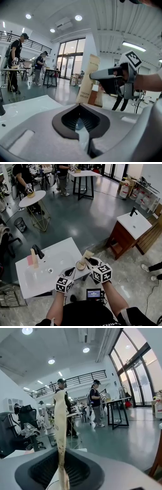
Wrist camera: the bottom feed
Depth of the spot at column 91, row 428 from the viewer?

~2.33 m

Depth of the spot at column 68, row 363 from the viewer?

~6.06 m

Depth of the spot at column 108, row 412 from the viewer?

~2.20 m

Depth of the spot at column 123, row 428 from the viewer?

~1.77 m

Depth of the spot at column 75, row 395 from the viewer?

~6.18 m

